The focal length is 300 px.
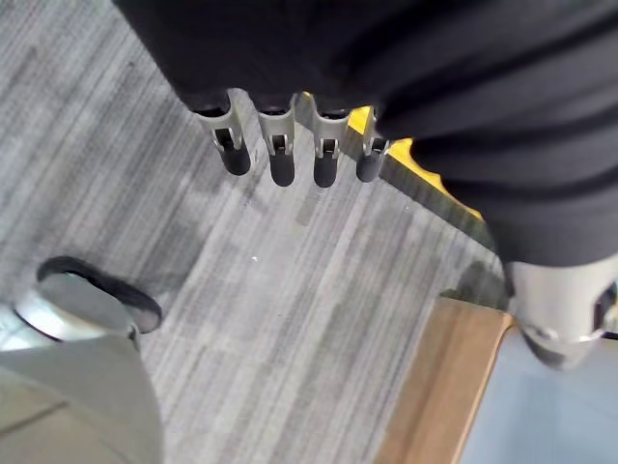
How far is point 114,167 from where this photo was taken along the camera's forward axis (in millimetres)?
524

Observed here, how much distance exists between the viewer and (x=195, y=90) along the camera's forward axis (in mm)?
84

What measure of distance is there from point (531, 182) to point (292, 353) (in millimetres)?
645

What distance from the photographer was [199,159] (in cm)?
56.5

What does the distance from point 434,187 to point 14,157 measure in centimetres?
82.1

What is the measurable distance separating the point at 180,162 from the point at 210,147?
62 millimetres

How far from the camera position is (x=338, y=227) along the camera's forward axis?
26.21 inches

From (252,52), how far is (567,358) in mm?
153

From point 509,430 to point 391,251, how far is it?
0.413m

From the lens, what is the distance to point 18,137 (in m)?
0.479

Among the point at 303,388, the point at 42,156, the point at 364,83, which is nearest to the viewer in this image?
the point at 364,83

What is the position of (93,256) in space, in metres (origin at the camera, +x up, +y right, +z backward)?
(-0.012, -0.387, -0.523)

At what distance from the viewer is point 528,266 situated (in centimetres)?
8.4

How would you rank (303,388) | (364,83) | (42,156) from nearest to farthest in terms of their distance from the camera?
(364,83) → (42,156) → (303,388)

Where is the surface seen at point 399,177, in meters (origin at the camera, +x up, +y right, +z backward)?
(0.171, 0.198, -0.709)

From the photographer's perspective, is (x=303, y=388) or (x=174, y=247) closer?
(x=174, y=247)

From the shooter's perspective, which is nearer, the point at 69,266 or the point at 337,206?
the point at 69,266

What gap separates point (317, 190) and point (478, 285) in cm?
50.9

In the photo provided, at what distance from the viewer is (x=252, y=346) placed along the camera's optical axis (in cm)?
62.4

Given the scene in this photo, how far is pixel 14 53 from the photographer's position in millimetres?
468

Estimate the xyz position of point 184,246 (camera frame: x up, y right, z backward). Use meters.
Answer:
(0.005, -0.248, -0.568)

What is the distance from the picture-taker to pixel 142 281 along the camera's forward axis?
0.550 meters

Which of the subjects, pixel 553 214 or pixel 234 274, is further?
pixel 234 274
